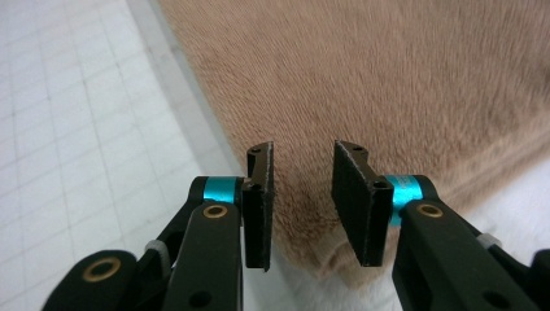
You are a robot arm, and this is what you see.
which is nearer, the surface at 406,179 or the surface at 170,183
The surface at 406,179.
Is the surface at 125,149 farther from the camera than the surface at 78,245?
Yes.
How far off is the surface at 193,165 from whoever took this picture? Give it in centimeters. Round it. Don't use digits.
Fourteen centimetres.
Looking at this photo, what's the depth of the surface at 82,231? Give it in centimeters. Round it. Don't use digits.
Thirteen centimetres.
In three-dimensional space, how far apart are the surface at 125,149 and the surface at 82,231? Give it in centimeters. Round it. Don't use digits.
Four centimetres.
